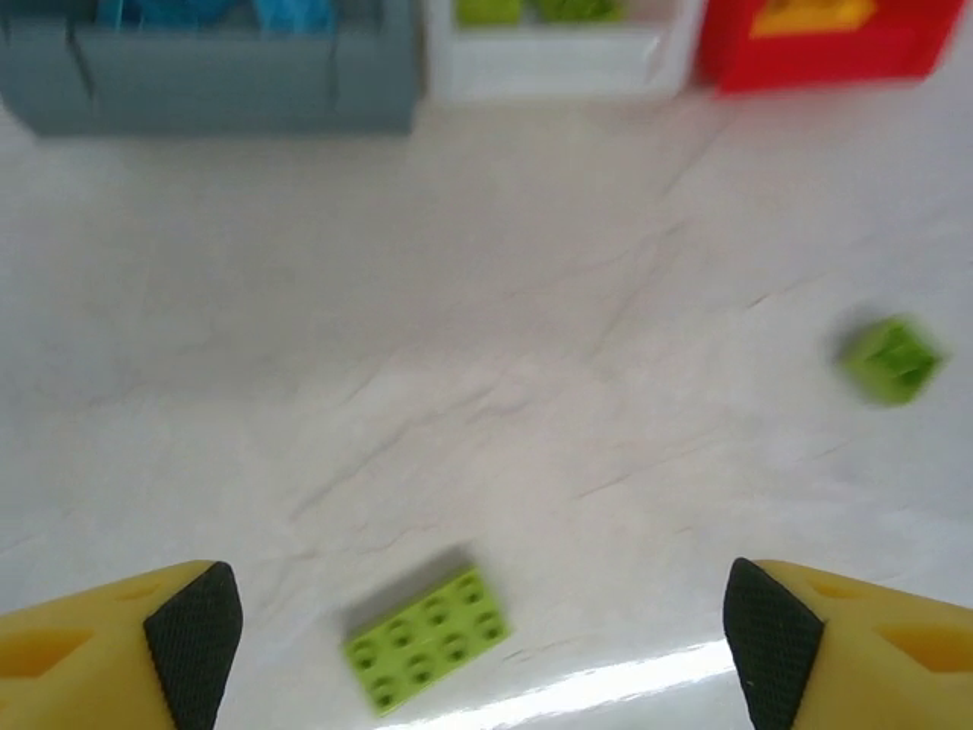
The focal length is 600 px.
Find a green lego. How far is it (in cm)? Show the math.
Position in the image: (411, 650)
Edge pixels: (361, 681), (495, 597)
Apparent span = √((495 - 361)² + (681 - 597)²) = 158 px
Actual span ≈ 6.2 cm
Distance = focal length × actual span / apparent span = 600 × 6.2 / 158 = 23.5 cm
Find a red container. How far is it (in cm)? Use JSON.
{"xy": [900, 44], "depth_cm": 28.8}
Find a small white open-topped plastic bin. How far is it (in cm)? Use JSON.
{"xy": [640, 53], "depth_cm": 26.9}
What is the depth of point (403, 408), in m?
0.270
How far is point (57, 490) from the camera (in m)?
0.246
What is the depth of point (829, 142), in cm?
32.1
